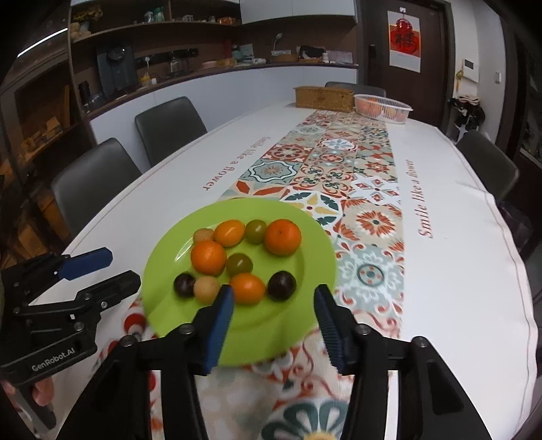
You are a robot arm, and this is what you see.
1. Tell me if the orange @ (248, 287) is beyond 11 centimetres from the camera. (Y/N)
Y.
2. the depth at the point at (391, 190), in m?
Roughly 0.322 metres from the viewpoint.
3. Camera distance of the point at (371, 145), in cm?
It's roughly 46.9 centimetres from the lens.
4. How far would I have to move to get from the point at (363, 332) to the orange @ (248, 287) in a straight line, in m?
Close to 0.127 metres.
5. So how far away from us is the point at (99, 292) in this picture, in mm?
Its depth is about 95 millimetres.
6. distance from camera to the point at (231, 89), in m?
About 1.280 metres.
